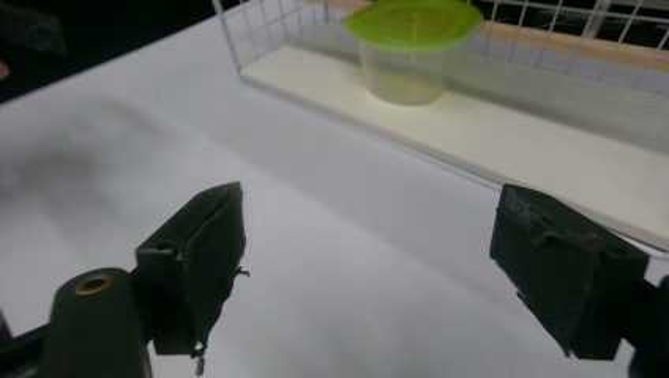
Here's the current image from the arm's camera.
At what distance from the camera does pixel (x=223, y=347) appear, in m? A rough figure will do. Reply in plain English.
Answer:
The distance between the camera and pixel (x=223, y=347) comes out to 0.19 metres.
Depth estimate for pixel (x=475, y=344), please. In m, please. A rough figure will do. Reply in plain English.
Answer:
From where the picture was taken, pixel (x=475, y=344) is about 0.18 metres away.
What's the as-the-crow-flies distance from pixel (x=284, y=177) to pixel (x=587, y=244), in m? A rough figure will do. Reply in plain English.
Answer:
Going straight from pixel (x=284, y=177) to pixel (x=587, y=244) covers 0.23 metres.
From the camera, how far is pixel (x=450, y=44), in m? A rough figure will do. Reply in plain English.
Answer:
Relative to the camera, pixel (x=450, y=44) sits at a depth of 0.25 metres.
